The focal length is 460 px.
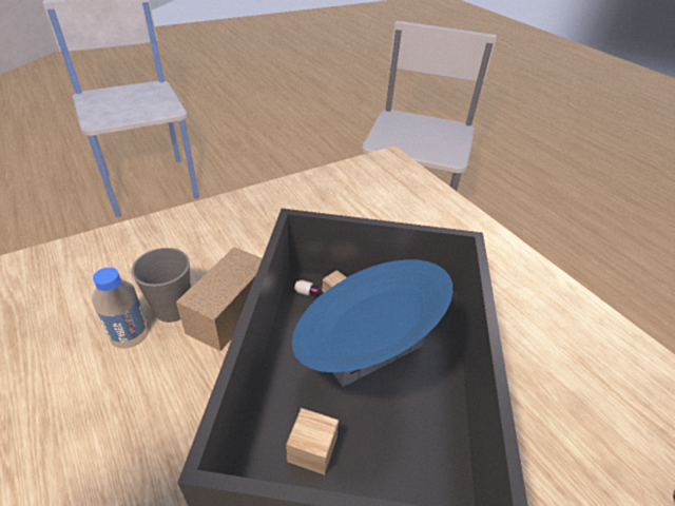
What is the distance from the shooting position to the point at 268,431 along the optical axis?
0.55 m

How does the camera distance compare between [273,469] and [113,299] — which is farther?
[113,299]

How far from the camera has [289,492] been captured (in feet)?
1.28

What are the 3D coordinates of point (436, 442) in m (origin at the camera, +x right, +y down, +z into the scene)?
(0.119, 0.228, 0.552)

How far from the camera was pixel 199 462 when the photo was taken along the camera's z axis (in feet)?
1.33

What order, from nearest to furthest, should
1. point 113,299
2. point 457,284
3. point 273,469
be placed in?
point 273,469 < point 113,299 < point 457,284

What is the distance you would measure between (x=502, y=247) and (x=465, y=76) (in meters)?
1.40

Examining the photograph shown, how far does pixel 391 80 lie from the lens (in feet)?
6.81

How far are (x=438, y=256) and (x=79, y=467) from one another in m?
0.53

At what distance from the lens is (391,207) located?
906mm

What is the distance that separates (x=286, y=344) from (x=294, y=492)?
0.883 feet

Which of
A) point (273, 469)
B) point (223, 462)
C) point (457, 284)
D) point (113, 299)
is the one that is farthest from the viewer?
point (457, 284)

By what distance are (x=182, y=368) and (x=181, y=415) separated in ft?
0.23

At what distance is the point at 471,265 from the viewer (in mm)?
658

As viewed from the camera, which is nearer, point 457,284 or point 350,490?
point 350,490

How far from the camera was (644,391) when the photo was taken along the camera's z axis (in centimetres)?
62.2

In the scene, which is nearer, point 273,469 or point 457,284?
point 273,469

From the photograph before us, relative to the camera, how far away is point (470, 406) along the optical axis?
56.8 cm

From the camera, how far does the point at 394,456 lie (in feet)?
1.76

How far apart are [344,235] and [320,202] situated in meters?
0.23

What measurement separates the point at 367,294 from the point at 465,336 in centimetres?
15.9

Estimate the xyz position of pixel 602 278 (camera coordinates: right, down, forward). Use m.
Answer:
(1.193, 0.116, 2.063)

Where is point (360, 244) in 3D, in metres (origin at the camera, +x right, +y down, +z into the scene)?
(0.035, -0.014, 0.698)
